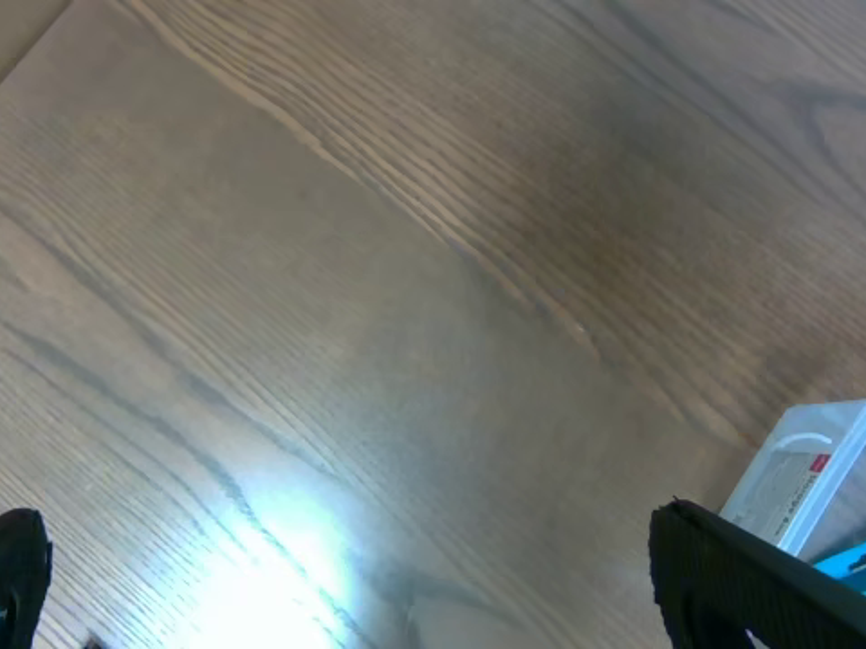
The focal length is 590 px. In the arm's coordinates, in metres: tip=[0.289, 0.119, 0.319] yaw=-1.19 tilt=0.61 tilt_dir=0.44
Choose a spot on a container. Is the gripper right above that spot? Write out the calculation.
Container: pixel (841, 438)
Where the gripper would land: (384, 443)
Error right in the picture: about 0.255 m
Error up in the picture: about 0.010 m
Picture right, in the arm's axes = (cos(yaw), sin(yaw)) = (cos(-1.19), sin(-1.19)) = (0.372, -0.928)
Picture up, in the arm's axes = (-sin(yaw), cos(yaw)) = (0.928, 0.372)
Move = error right * picture right + error up * picture up = 0.255 * (0.372, -0.928) + 0.010 * (0.928, 0.372) = (0.104, -0.233) m
Target = tip + move = (0.289, 0.119) + (0.104, -0.233) = (0.393, -0.114) m
Length of the move = sqrt(0.104^2 + (-0.233)^2) = 0.255 m
Lined up (within 0.02 m)? 0.255 >= 0.02, so no
